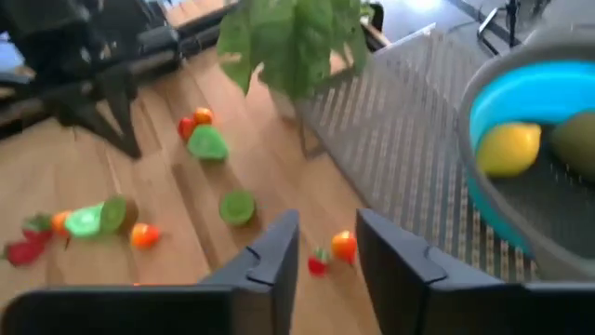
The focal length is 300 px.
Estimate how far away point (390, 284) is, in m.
0.075
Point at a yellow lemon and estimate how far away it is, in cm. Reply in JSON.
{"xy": [507, 148], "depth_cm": 25.7}
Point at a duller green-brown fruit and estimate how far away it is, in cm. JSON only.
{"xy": [575, 144], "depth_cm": 25.1}
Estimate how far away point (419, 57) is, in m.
0.358
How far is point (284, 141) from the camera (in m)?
0.482
